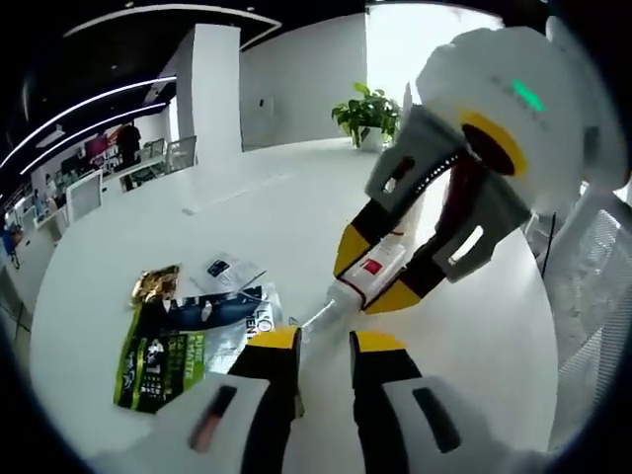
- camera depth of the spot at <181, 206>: 14.3 inches
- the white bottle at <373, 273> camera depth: 6.4 inches
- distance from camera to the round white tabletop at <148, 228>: 11.3 inches
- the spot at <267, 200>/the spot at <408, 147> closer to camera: The spot at <408, 147>
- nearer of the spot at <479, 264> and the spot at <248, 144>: The spot at <479, 264>
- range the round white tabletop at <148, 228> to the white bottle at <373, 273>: 15.1 inches
